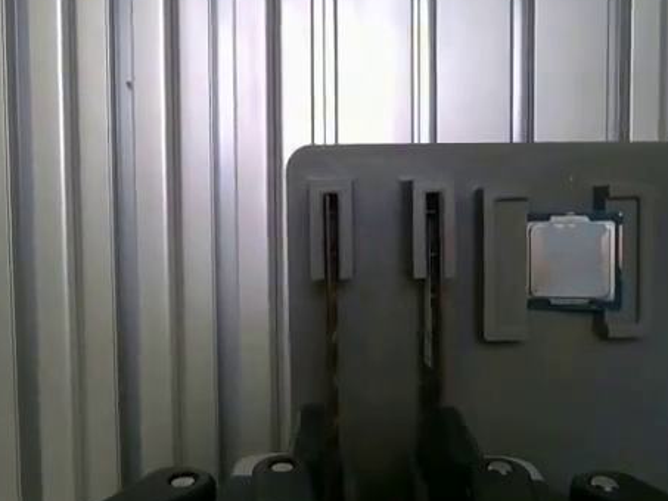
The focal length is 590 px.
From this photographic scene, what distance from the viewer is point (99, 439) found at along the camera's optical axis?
23.3cm

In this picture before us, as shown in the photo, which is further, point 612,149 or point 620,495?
point 612,149

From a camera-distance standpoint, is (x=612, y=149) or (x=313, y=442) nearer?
(x=313, y=442)

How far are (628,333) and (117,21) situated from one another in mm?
228

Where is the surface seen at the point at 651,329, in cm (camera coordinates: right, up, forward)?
(12.4, -3.1, 22.5)

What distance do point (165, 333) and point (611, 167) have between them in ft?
0.605

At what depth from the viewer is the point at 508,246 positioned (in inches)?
8.50

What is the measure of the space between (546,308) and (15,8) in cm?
23.6

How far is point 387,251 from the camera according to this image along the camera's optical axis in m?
0.219

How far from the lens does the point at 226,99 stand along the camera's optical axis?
22.6cm

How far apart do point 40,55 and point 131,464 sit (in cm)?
16.5

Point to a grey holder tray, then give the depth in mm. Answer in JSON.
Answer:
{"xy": [528, 386], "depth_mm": 225}

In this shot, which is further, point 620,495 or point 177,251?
point 177,251

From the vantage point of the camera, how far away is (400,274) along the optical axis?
22.0cm

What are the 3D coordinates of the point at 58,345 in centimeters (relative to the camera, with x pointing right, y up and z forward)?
(-10.9, -3.8, 23.0)

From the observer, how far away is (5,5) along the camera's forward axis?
0.726 feet

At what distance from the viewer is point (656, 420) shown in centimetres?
22.8

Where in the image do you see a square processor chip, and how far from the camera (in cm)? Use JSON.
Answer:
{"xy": [572, 257], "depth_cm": 21.6}

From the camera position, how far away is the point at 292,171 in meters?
0.220
